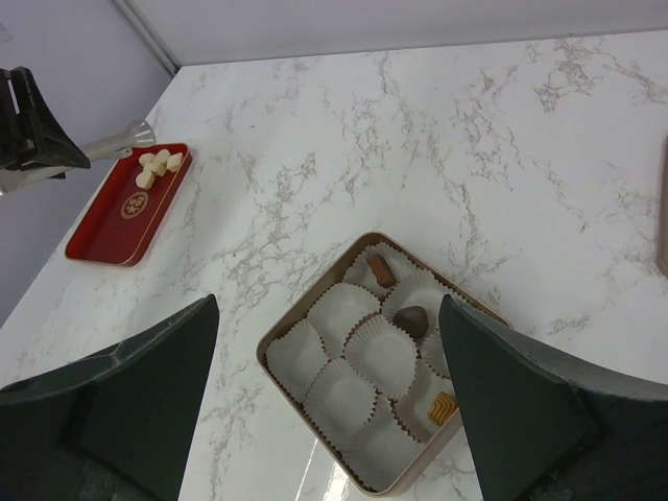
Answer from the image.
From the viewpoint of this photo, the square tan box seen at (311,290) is forty-three centimetres away.
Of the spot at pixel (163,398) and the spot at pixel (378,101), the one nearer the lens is the spot at pixel (163,398).
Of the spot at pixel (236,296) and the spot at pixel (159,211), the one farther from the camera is the spot at pixel (159,211).
